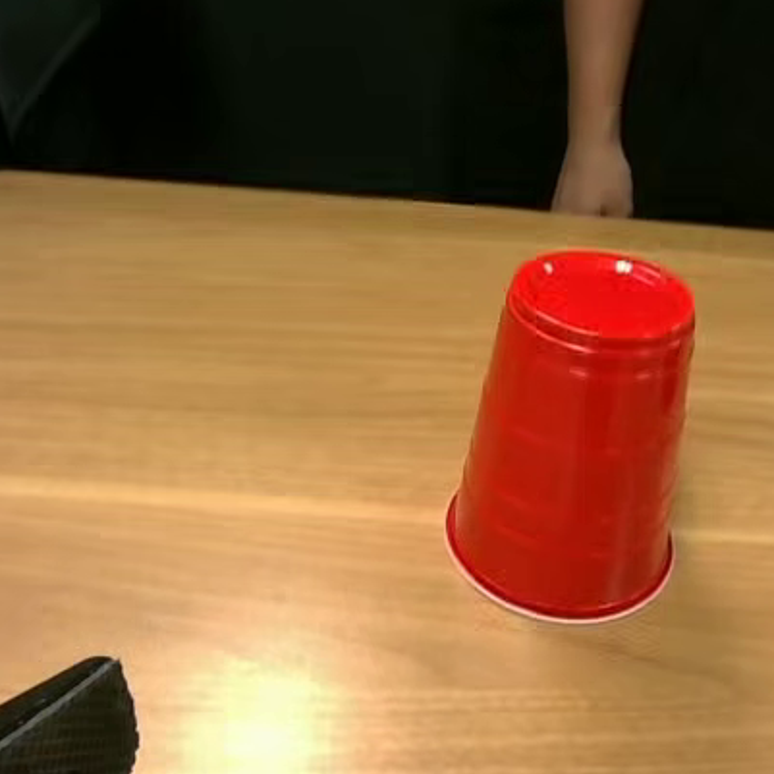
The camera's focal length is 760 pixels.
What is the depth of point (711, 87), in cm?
57.2
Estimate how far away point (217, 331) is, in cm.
42.6
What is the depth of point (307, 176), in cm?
63.0
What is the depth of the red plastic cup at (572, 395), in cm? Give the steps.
Physical size ≈ 13.4 cm
Edge pixels: (552, 618), (586, 250)
Size in the image = √((586 − 552)² + (618 − 250)²) = 370 px
Depth = focal length × physical size / size in the image = 760 × 13.4 / 370 = 27.5 cm
